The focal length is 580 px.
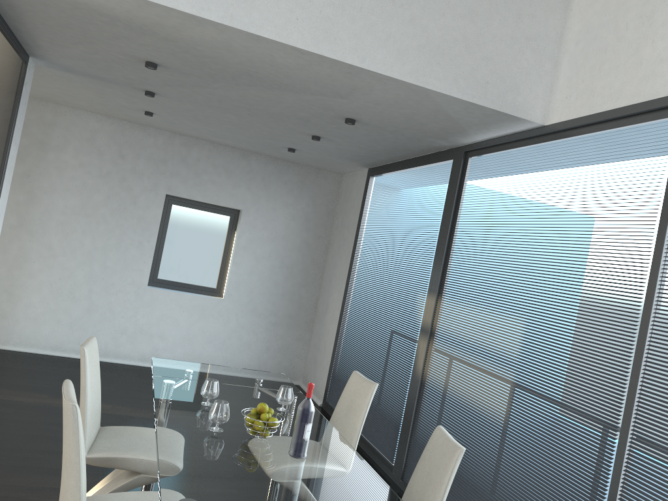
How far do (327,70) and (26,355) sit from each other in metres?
4.75

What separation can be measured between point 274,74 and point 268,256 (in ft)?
11.9

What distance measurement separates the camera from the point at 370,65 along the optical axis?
10.6ft

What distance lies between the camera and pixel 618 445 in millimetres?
2657

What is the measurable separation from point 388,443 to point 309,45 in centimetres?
321

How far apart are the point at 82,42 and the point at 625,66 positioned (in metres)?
3.29

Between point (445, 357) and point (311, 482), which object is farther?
point (445, 357)

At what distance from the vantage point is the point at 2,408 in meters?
4.48

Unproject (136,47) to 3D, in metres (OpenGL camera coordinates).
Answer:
(-1.25, 1.29, -3.67)

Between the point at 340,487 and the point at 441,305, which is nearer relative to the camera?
the point at 340,487

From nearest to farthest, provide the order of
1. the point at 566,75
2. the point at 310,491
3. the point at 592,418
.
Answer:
the point at 310,491
the point at 592,418
the point at 566,75

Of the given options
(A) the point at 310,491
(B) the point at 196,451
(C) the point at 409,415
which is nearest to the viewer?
(A) the point at 310,491

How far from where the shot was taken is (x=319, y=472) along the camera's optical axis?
2414 mm

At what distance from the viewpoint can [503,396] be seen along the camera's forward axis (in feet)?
11.6

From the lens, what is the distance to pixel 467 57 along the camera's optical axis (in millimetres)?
3423

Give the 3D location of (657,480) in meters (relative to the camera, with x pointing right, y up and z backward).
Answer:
(1.37, -0.97, -2.45)

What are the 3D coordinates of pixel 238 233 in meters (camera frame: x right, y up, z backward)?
(-1.15, 0.20, -6.94)

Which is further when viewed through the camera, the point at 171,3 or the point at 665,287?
the point at 171,3

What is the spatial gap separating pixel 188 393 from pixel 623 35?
3.07m

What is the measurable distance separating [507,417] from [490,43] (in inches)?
88.5

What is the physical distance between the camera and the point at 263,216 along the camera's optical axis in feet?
23.0

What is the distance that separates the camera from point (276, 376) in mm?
4065

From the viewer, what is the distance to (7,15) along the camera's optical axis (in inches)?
139
